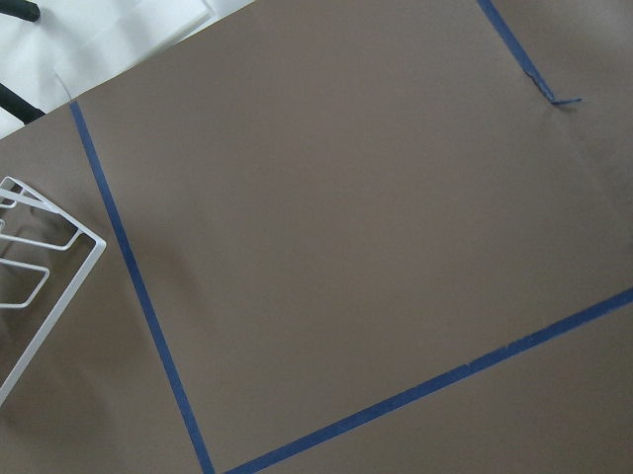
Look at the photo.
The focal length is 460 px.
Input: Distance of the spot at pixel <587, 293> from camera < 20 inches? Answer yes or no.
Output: Yes
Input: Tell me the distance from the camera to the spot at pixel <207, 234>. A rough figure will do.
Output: About 17 inches
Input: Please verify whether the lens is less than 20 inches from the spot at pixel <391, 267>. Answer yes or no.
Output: Yes
